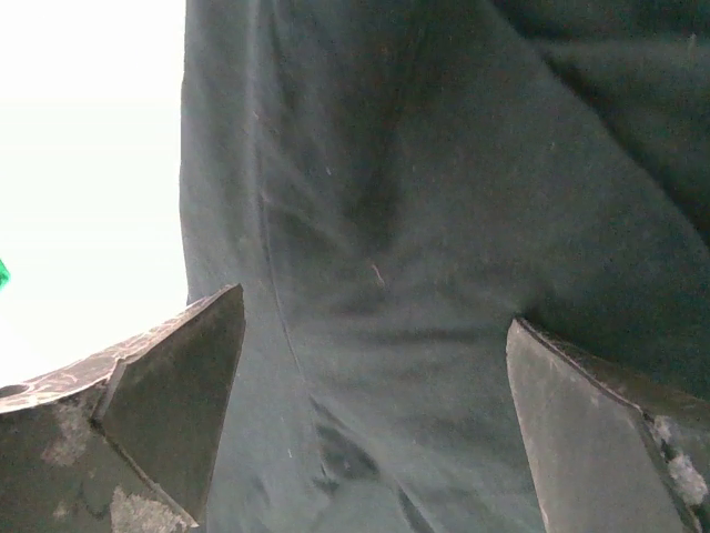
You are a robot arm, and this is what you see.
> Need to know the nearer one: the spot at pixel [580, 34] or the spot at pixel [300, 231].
The spot at pixel [580, 34]
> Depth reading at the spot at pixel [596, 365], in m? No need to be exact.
About 0.10m
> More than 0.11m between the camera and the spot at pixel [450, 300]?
Yes
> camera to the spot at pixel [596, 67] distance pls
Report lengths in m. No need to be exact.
About 0.11m
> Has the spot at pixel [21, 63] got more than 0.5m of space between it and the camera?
No
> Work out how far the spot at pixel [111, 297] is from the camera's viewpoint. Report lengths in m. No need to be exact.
About 0.33m
